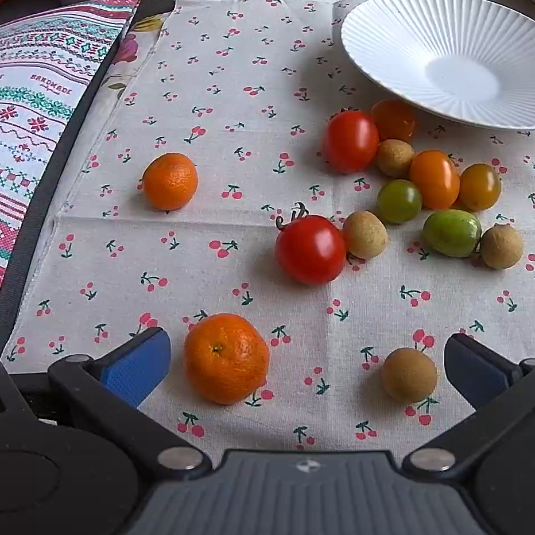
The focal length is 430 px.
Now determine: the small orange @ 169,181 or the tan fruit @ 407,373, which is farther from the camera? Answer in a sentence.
Between the small orange @ 169,181 and the tan fruit @ 407,373, the object deeper in the scene is the small orange.
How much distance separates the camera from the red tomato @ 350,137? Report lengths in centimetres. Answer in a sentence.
Looking through the camera, the red tomato @ 350,137 is about 26.7cm away.
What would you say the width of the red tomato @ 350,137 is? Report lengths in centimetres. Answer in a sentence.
Measured across, the red tomato @ 350,137 comes to 3.5cm.
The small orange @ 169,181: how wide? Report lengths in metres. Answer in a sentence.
The span of the small orange @ 169,181 from edge to edge is 0.037m.
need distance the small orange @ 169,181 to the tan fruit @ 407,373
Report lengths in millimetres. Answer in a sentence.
The small orange @ 169,181 and the tan fruit @ 407,373 sit about 179mm from each other.
